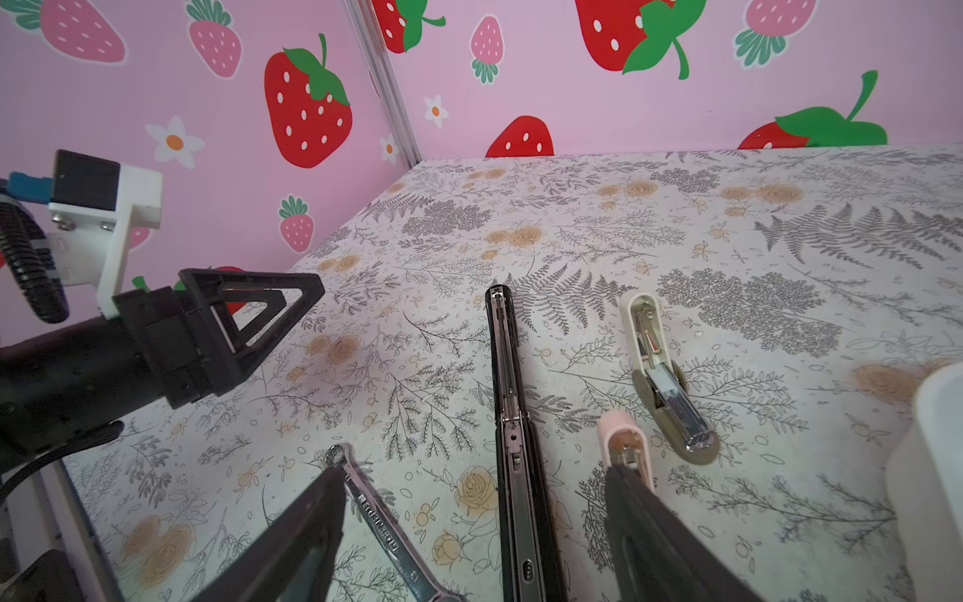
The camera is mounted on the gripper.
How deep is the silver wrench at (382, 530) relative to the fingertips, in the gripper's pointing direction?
Still 7.7 cm.
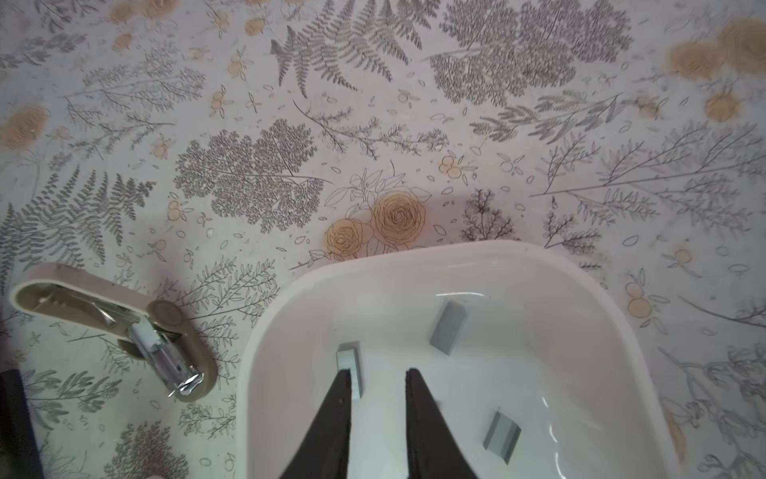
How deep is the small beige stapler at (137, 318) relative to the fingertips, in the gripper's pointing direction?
Still 7.1 cm.
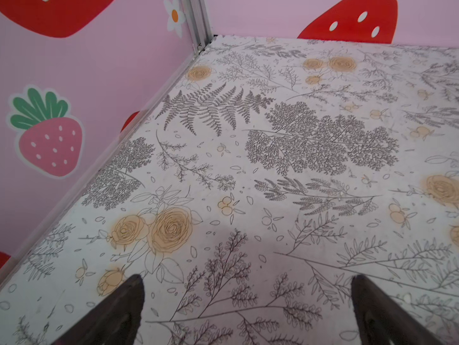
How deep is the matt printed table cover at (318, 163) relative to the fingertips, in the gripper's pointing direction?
Still 12.7 cm.
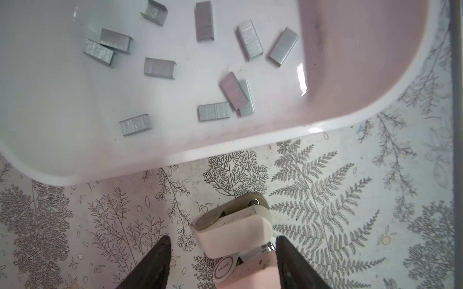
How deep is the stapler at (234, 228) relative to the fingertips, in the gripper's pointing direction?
Still 2.3 cm.
